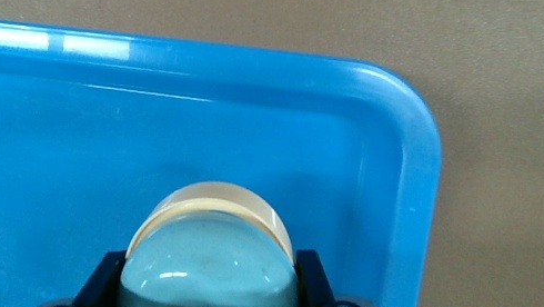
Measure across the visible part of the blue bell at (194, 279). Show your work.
True size ≈ 5.3 cm
Opposite edges: (120, 279), (296, 279)
Size in pixels = 296 − 120 = 176 px
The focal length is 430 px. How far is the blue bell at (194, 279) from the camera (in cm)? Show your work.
Depth = focal length × true size / size in pixels = 430 × 5.3 / 176 = 12.9 cm
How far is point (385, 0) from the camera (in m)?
0.187
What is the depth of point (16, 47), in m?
0.174
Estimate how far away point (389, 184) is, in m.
0.169
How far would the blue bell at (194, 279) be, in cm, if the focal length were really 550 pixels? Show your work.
Depth = focal length × true size / size in pixels = 550 × 5.3 / 176 = 16.6 cm
